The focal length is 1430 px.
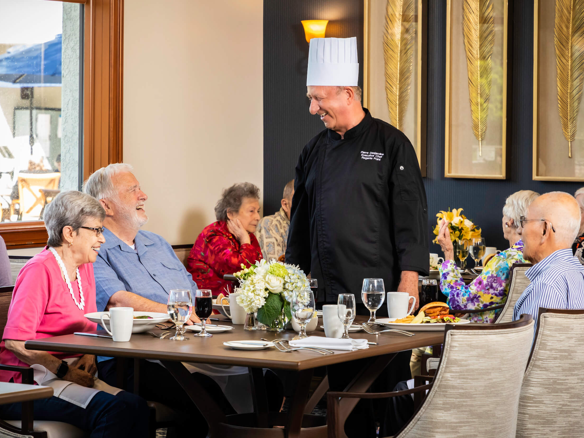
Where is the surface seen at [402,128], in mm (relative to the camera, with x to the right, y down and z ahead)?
(861, -708, 11168)

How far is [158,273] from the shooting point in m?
6.64

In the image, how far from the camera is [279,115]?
12.5m

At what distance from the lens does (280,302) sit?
4.86m

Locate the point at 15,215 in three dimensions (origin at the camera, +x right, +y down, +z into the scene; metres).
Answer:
(-1.84, -0.02, 9.55)

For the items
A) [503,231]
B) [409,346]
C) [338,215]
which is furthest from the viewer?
[503,231]

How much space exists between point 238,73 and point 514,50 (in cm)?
302

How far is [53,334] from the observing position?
206 inches

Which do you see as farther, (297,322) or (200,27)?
(200,27)

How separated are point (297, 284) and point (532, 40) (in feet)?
17.9

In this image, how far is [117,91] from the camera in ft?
34.2

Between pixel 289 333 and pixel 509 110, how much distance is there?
17.9 feet

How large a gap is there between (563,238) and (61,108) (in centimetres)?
542

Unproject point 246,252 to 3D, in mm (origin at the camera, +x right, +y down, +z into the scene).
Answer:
(-334, 242, 10471)

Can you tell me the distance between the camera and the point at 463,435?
157 inches

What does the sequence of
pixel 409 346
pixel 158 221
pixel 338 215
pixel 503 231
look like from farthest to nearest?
pixel 158 221 → pixel 503 231 → pixel 338 215 → pixel 409 346

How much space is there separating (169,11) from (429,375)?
19.4 feet

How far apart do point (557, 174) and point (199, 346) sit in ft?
18.6

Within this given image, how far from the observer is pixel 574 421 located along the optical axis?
4682 millimetres

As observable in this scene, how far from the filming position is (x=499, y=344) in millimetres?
3936

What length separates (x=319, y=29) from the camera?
11.9 m

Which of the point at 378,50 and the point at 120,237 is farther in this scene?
the point at 378,50

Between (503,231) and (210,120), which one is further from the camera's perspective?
(210,120)
